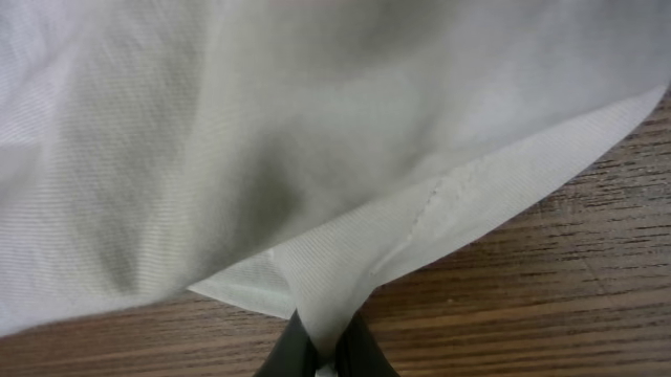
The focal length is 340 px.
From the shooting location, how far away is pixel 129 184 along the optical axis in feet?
0.270

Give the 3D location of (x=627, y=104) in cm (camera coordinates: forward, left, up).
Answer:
(6.6, -5.8, 1.6)

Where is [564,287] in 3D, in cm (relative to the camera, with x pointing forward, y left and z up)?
(8.5, -5.8, -2.5)

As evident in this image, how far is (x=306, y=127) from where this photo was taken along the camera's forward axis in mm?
74

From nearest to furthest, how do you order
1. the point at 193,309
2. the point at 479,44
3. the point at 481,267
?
the point at 479,44, the point at 481,267, the point at 193,309

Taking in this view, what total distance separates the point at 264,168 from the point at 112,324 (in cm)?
8.6

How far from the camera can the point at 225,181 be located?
0.257 feet

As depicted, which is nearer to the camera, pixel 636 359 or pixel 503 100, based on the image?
pixel 503 100

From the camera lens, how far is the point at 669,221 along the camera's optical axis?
74mm

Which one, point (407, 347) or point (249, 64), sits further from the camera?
point (407, 347)

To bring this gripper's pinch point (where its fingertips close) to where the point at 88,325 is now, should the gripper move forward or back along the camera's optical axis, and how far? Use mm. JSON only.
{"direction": "forward", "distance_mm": 21}

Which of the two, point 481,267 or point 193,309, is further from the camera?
point 193,309

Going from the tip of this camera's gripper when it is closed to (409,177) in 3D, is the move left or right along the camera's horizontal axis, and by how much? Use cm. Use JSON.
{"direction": "right", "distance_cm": 1.8}

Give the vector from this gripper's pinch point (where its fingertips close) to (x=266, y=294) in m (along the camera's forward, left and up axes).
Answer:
(0.002, 0.018, 0.004)

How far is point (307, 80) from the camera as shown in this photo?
71 mm

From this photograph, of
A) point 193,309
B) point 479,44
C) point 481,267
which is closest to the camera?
point 479,44

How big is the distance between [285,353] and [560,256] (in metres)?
0.068

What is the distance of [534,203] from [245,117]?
0.067 metres

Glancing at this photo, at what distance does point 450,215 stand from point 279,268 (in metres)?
0.046

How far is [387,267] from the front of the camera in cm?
8.7

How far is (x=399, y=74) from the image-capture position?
6.8cm

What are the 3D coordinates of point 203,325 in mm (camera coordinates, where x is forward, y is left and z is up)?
(108, 41, -44)

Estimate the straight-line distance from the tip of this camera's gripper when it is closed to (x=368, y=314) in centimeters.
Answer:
1.1

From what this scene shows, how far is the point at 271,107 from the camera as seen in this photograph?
0.238 feet

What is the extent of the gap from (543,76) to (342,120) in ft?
0.133

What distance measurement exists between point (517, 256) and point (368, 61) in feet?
0.192

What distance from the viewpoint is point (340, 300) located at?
86mm
